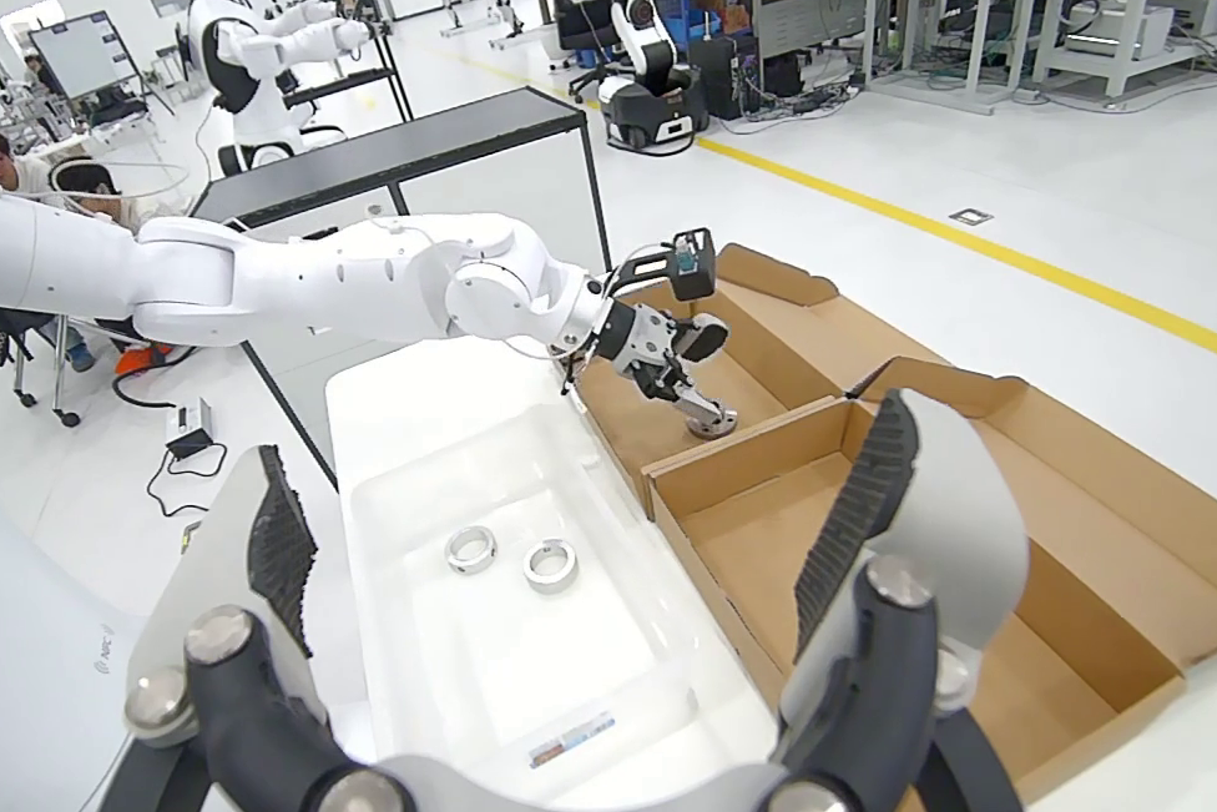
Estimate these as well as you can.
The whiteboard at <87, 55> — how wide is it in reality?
about 0.519 m
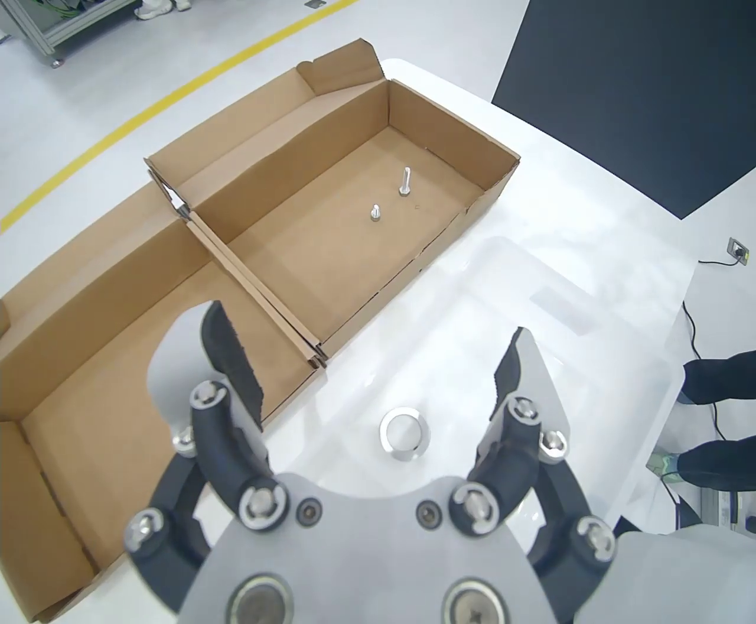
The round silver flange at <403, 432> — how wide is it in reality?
about 0.052 m
